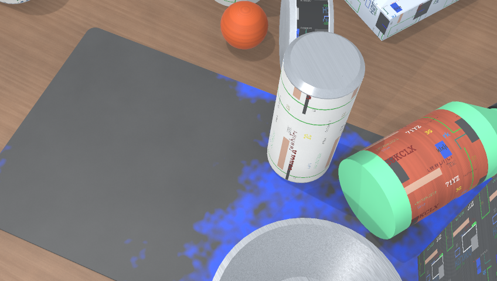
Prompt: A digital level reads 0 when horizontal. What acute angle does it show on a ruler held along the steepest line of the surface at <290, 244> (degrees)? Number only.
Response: 49

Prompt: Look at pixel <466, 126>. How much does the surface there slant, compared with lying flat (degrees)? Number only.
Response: 4

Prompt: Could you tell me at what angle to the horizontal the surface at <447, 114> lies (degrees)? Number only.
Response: 34

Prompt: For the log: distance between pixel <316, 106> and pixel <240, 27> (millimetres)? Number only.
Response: 163

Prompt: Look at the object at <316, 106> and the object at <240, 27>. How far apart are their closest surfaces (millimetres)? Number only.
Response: 81

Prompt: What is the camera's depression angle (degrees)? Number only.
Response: 61

